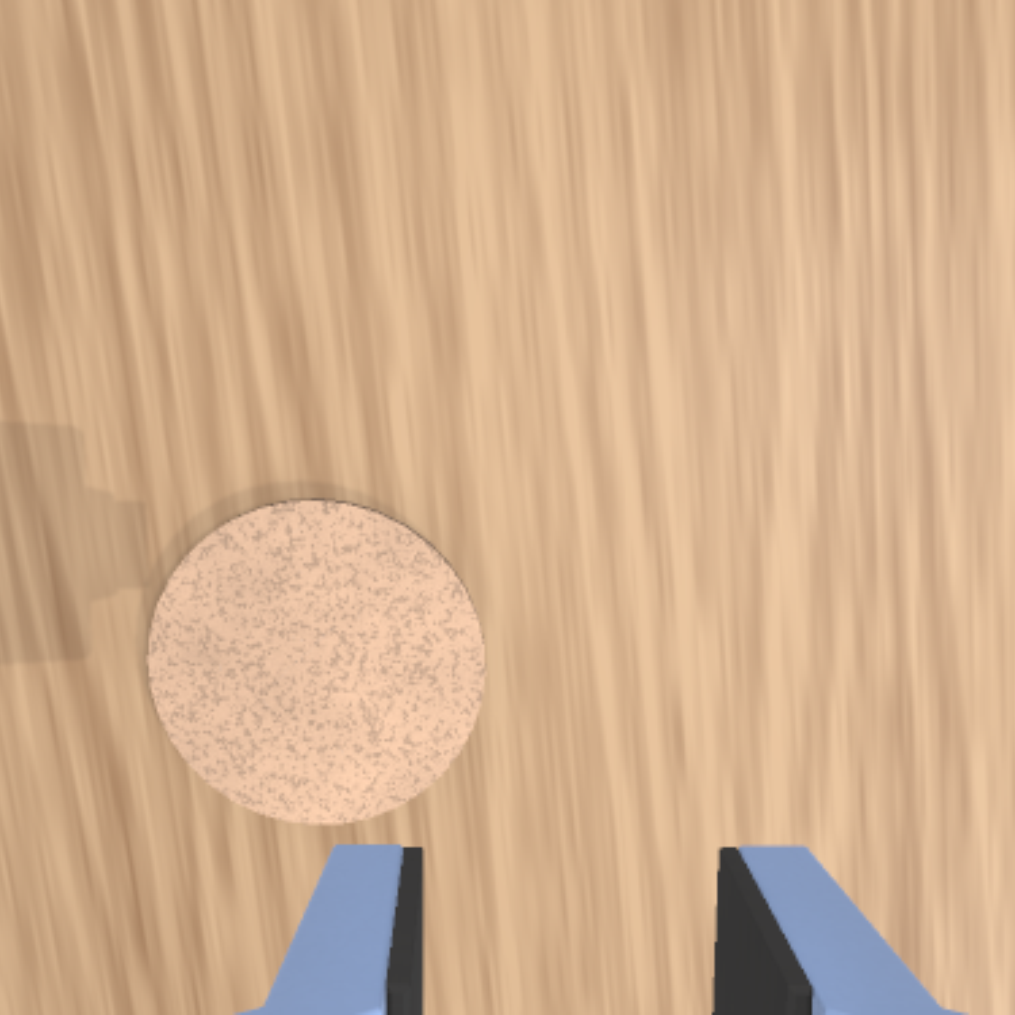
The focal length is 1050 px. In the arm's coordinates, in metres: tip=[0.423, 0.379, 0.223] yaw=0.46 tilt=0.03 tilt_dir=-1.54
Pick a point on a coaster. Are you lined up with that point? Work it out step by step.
Coaster: at (318, 661)
Spot straight below the gripper: (512, 521)
Gap right in the image ≈ -0.058 m
Gap up in the image ≈ -0.043 m
Image right, in the arm's axes = (cos(yaw), sin(yaw)) = (cos(0.46), sin(0.46)) = (0.896, 0.444)
Image up, in the arm's axes = (-sin(yaw), cos(yaw)) = (-0.444, 0.896)
Move = gap right · image right + gap up · image up = -0.058 · (0.896, 0.444) + (-0.043) · (-0.444, 0.896) = (-0.033, -0.064) m
Goal = tip + move = (0.423, 0.379) + (-0.033, -0.064) = (0.390, 0.315) m
Distance to move = √((-0.033)² + (-0.064)²) = 0.072 m
Lined up (within 0.02 m)? 0.072 ≥ 0.02, so no
